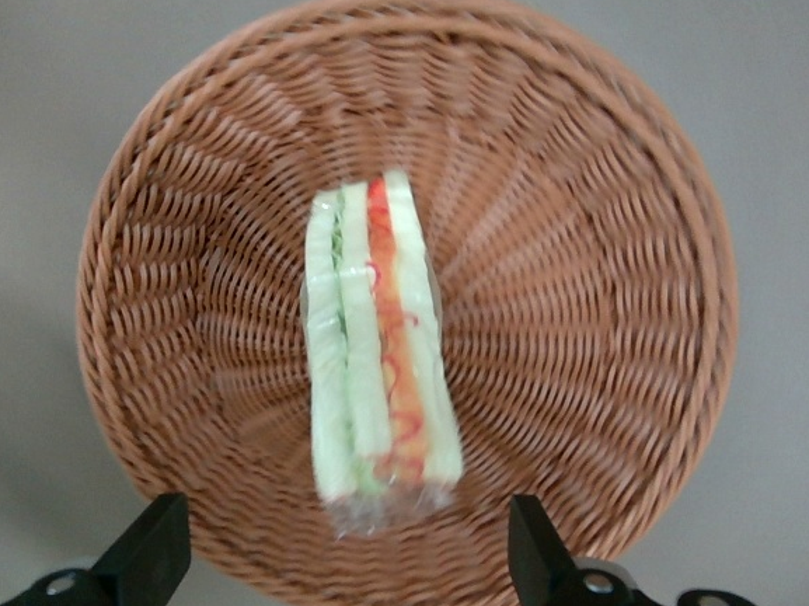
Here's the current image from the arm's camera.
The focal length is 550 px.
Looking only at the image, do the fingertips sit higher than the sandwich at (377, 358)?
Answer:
no
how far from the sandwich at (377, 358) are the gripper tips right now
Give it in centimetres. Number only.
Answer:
5.1
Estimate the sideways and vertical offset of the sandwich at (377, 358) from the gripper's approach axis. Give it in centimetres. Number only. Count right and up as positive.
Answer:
[0.7, 3.7]
